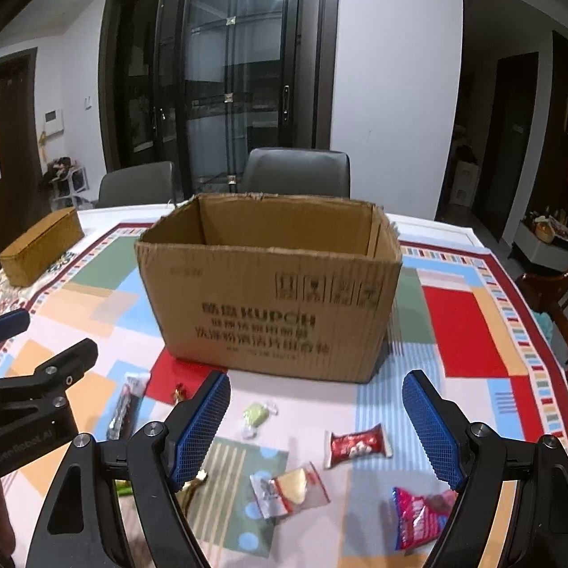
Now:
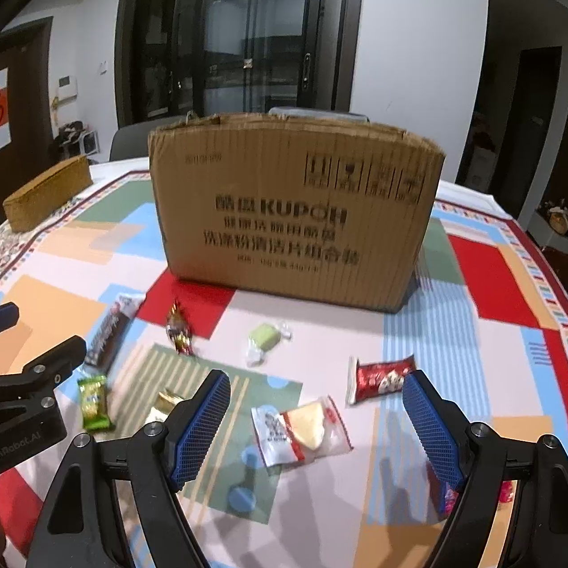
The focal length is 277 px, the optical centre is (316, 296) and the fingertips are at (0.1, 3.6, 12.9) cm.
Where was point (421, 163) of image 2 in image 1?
[379, 273]
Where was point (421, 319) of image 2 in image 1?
[390, 386]
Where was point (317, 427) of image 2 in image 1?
[301, 486]
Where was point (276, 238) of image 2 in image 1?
[258, 335]
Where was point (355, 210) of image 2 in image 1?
[322, 315]
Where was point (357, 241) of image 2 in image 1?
[327, 337]
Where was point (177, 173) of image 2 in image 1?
[164, 281]
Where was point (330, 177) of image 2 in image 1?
[298, 291]
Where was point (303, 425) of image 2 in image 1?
[290, 486]
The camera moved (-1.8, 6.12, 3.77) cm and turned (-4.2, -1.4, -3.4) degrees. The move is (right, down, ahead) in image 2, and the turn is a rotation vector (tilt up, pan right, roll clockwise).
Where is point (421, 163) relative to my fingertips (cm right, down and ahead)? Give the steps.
Match in image 1: (379, 273)
Lens distortion: too large to triangulate
Depth by eye ~ 15.9 cm
Right of the camera ~ 7.0 cm
Down from the camera ~ -8.9 cm
Offset = (right, down, depth) - fingertips = (7.0, -8.9, 15.9) - (0.1, 3.6, 12.9) = (6.9, -12.5, 3.0) cm
Would closing now pinch that exact spot? no
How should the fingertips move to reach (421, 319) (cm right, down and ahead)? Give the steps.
Match in image 1: (390, 386)
Lens distortion: too large to triangulate
Depth by eye ~ 25.5 cm
Right of the camera ~ 10.2 cm
Down from the camera ~ 2.2 cm
Offset = (right, down, depth) - fingertips = (10.2, 2.2, 25.5) - (0.1, 3.6, 12.9) = (10.1, -1.4, 12.6) cm
Would closing now pinch that exact spot? no
